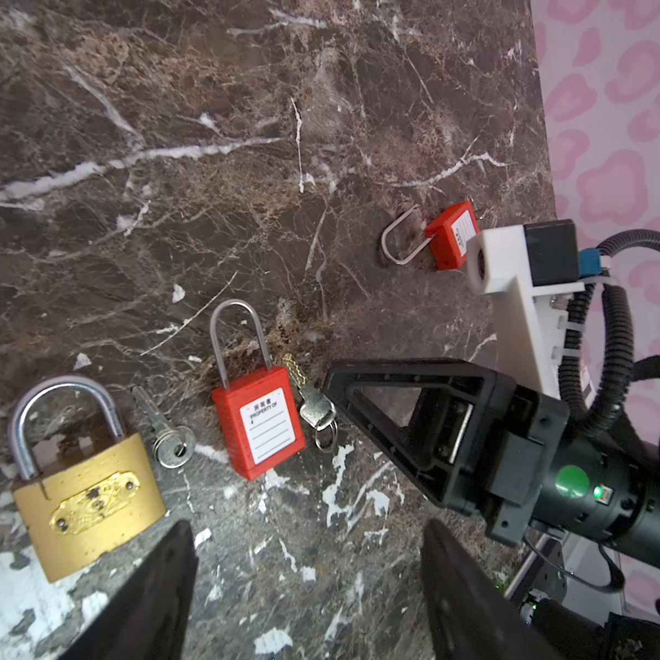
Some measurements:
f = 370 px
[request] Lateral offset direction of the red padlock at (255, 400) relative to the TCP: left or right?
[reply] left
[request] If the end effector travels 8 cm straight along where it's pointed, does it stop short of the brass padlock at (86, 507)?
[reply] no
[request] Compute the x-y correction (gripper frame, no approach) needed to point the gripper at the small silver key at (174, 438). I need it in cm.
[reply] left by 6.4 cm; down by 4.1 cm
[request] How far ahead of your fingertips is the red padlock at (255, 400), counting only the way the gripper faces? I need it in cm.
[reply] about 9.6 cm
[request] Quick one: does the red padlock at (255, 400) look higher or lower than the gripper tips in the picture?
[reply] higher
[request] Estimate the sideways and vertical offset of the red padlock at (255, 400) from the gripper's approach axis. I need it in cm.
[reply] left by 2.4 cm; down by 2.9 cm
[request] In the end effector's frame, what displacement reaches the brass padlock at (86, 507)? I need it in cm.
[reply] left by 8.7 cm; down by 4.0 cm; forward by 4.3 cm
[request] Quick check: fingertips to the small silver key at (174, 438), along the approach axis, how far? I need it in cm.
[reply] about 8.3 cm
